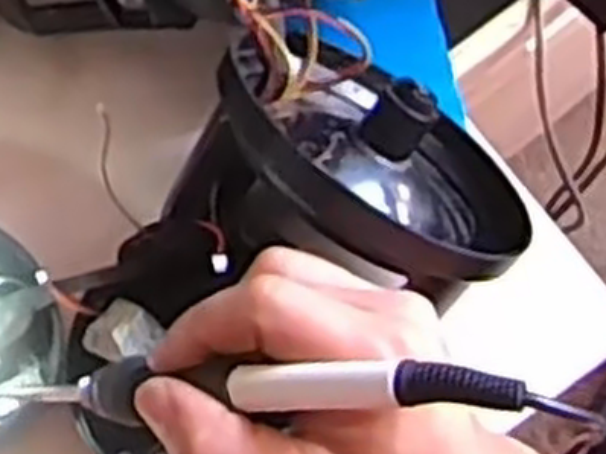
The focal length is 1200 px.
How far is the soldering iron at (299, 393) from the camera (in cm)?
36.1
